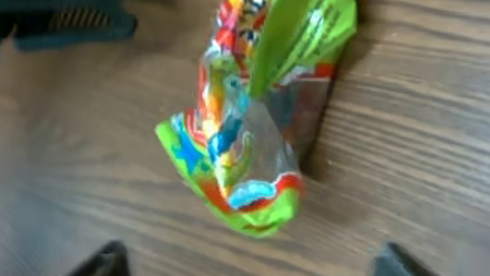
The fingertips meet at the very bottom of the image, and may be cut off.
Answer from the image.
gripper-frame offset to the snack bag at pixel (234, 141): Left 0.7 cm, then down 3.4 cm, then forward 10.6 cm.
